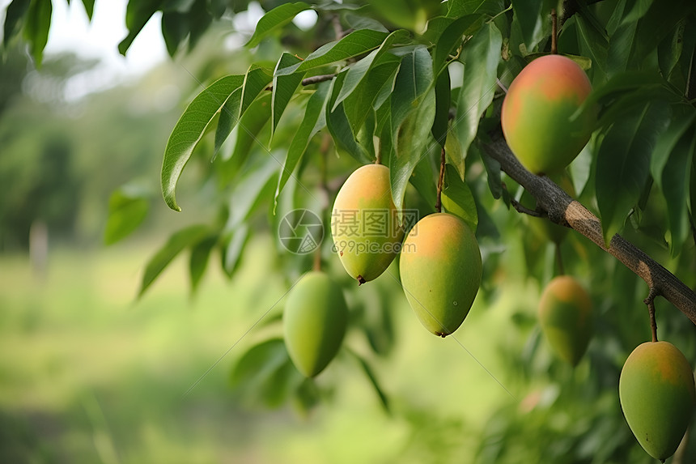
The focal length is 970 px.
What is the depth value of the green leaf located at column 625, row 163? -> Estimated at 83.9 centimeters.
What is the depth value of the yellow-green mango located at column 441, row 271? -> Around 90.5 centimeters.
Range to the sunlit leaf located at column 192, row 132? -> I'd estimate 92.4 centimeters.
closer one? the point at column 320, row 329 / the fruit stem located at column 440, row 182 -> The fruit stem located at column 440, row 182, it seems.
Report the depth value at the point at column 643, row 15. -> The point at column 643, row 15 sits about 85.5 centimeters away.
How far off is the green leaf located at column 625, row 163 from the fruit stem located at column 440, row 182? -> Estimated: 18.1 centimeters.
How far is the point at column 560, row 108 from where the picture was taken? -> Close to 82.5 centimeters.
